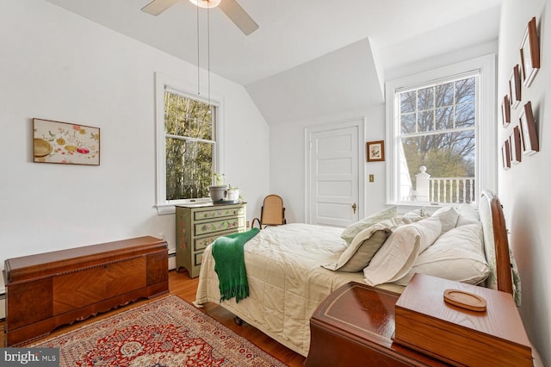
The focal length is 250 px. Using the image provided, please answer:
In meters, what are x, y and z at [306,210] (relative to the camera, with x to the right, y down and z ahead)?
(0.57, 0.50, 4.67)

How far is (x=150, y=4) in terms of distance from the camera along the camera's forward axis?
1.92 m

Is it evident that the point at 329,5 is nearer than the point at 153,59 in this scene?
Yes

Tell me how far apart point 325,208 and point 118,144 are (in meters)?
3.26

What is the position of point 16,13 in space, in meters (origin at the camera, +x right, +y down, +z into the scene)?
(-2.37, -1.56, 2.30)

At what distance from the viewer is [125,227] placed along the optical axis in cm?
301

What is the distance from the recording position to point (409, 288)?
0.97 metres

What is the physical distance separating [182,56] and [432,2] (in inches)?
118

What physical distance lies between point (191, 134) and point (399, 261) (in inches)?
132

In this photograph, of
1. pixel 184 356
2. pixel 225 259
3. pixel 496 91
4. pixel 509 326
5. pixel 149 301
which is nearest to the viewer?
pixel 509 326

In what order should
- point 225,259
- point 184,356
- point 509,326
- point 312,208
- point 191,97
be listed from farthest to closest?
point 312,208 → point 191,97 → point 225,259 → point 184,356 → point 509,326

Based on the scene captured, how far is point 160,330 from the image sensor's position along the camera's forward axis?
6.48 ft

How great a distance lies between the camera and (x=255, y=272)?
1.89 metres

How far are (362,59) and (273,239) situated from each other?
273cm

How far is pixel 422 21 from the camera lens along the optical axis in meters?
2.76

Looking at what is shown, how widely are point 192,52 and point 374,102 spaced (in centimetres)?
275

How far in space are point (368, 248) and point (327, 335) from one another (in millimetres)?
616

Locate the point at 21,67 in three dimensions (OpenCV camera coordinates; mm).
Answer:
(-2350, -1070, 2322)

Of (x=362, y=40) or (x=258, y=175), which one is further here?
(x=258, y=175)

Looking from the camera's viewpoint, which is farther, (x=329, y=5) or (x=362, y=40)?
(x=362, y=40)

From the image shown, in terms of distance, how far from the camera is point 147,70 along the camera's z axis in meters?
3.22

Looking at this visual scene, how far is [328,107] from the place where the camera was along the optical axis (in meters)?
4.30

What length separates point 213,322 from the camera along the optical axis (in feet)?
6.80
